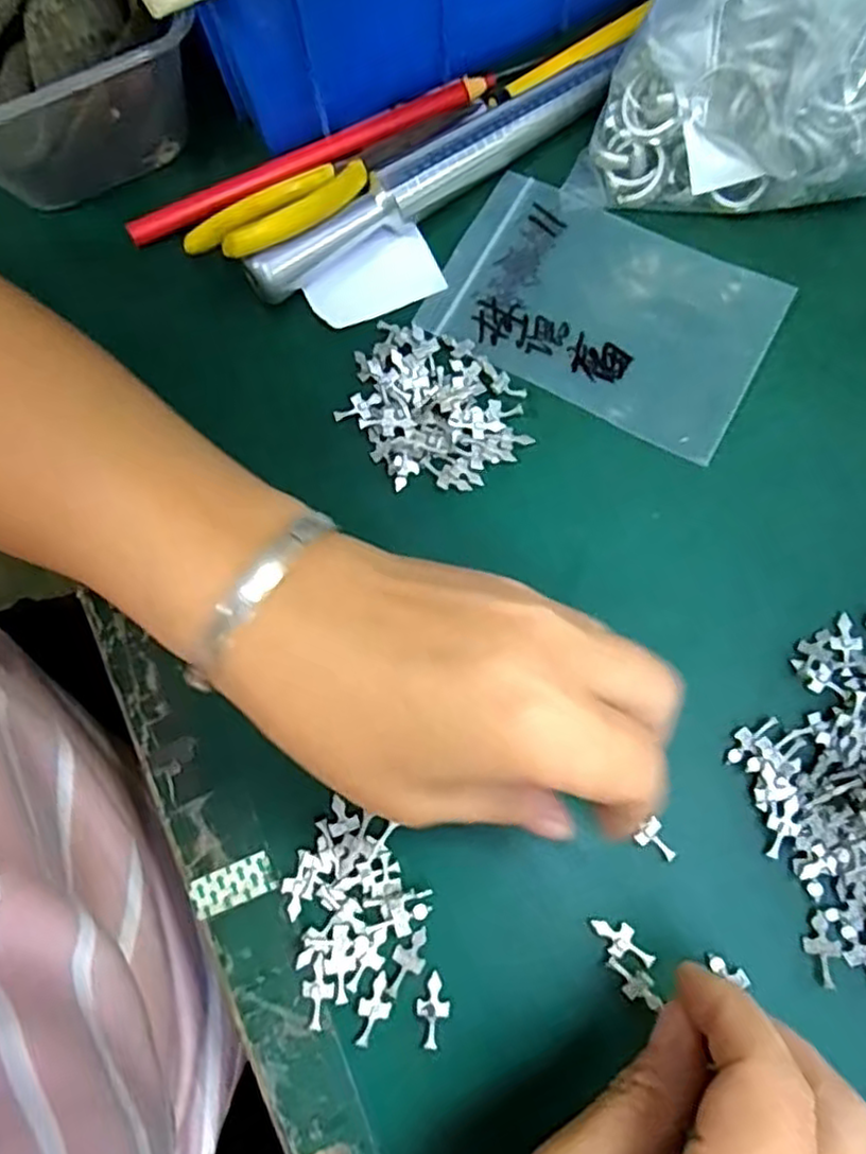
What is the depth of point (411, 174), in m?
0.274
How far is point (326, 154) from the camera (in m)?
0.288
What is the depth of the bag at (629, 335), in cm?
27.8
